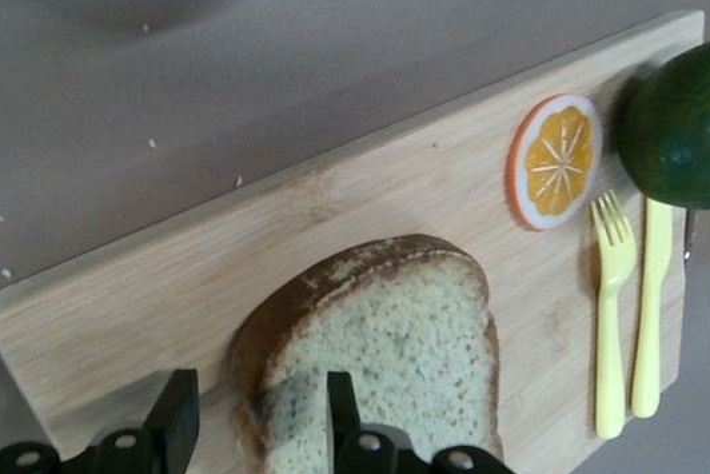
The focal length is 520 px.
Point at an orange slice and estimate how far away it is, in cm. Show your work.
Position in the image: (555, 154)
Endpoints: (533, 227), (573, 95)
Size in pixels = sqrt((573 - 533)^2 + (227 - 95)^2) = 138 px
Physical size ≈ 5.7 cm
Depth = focal length * physical size / size in pixels = 520 * 5.7 / 138 = 21.5 cm
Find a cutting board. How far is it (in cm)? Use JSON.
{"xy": [90, 334], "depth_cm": 14.6}
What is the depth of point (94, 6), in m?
0.14
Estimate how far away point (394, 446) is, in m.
0.12
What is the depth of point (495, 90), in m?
0.20
